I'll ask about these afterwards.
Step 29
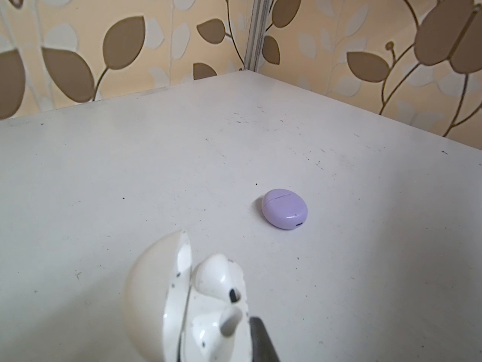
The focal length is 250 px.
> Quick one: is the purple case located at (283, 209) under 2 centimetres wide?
no
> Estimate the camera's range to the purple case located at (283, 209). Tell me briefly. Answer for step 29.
Roughly 26.3 centimetres.
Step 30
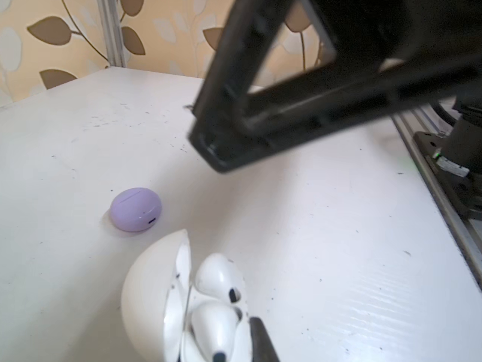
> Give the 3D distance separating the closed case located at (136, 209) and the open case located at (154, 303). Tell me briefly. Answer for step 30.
Estimated: 18.3 centimetres.
